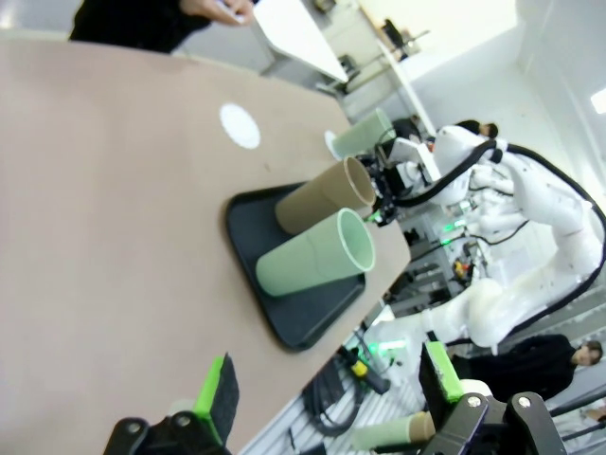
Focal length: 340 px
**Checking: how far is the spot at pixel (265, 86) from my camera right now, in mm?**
Somewhere near 756 mm.

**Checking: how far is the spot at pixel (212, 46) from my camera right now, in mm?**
Somewhere near 2280 mm.

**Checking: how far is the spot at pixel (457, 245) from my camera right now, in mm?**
Somewhere near 2175 mm.

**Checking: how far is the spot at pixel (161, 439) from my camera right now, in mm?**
Somewhere near 81 mm.

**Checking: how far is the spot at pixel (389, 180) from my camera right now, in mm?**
Somewhere near 695 mm.

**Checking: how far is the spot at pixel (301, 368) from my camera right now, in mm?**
Somewhere near 503 mm.

